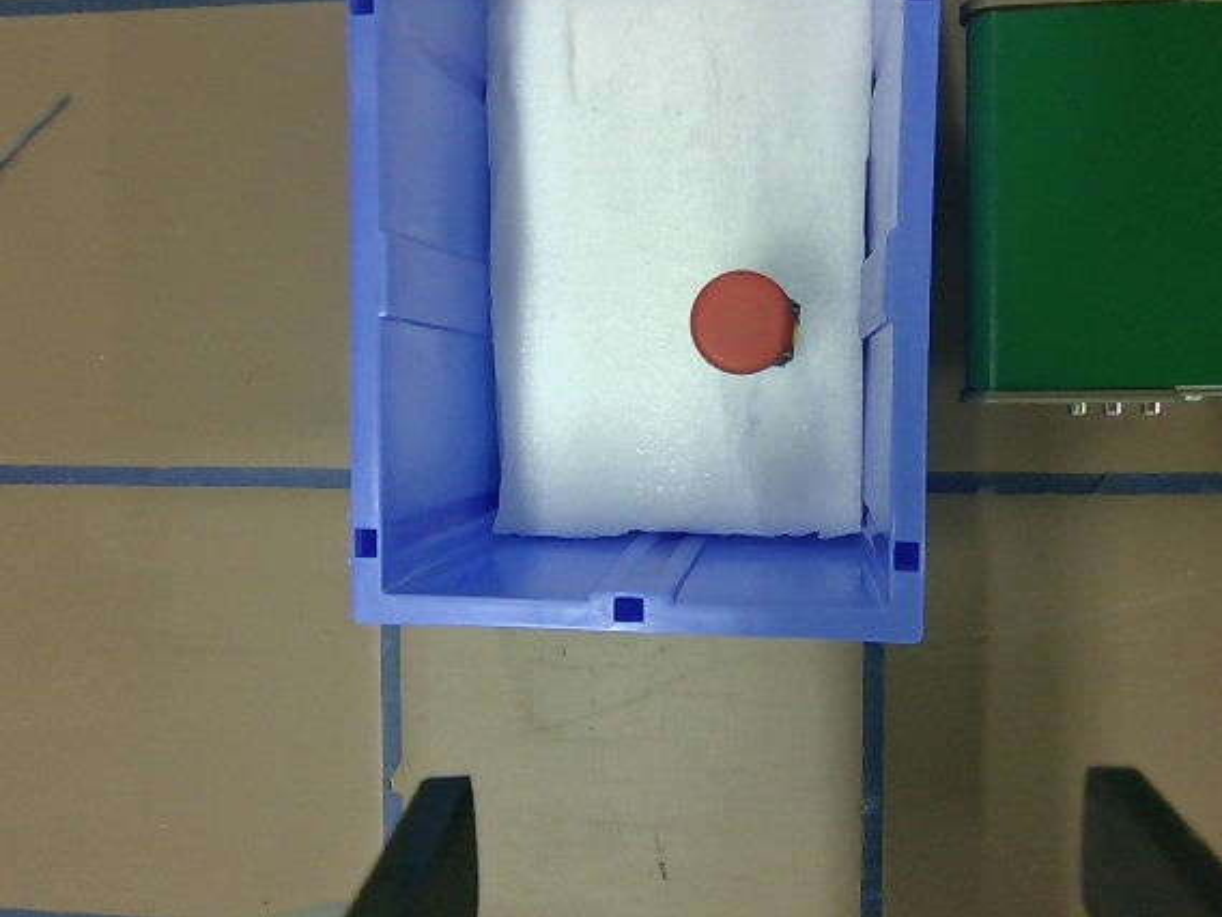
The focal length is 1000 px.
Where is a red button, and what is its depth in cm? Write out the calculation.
Pixel: (743, 319)
Edge pixels: (691, 321), (794, 321)
Apparent span = 794 − 691 = 103 px
Real span ≈ 3.8 cm
Depth = focal length × real span ÷ apparent span = 1000 × 3.8 ÷ 103 = 36.9 cm
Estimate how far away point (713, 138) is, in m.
0.440
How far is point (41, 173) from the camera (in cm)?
50.4
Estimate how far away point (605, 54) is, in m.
0.444
